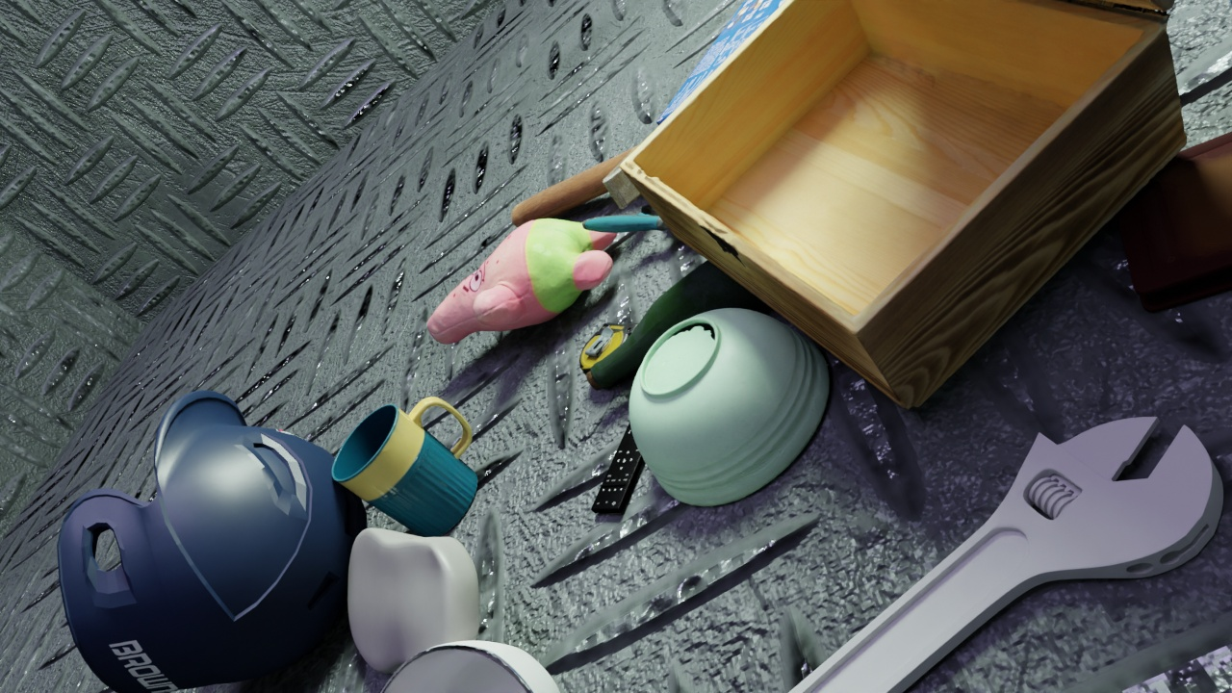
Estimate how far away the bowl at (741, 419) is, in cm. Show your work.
Opposite edges: (629, 404), (827, 404)
True span ≈ 13.8 cm
Span in pixels = 827 - 629 = 198 px
Focal length ≈ 880 px
Depth = focal length × true span / span in pixels = 880 × 13.8 / 198 = 61.3 cm
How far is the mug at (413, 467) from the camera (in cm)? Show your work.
Opposite edges: (356, 426), (471, 504)
True span ≈ 12.7 cm
Span in pixels = √((471 - 356)² + (504 - 426)²) = 139 px
Depth = focal length × true span / span in pixels = 880 × 12.7 / 139 = 80.4 cm
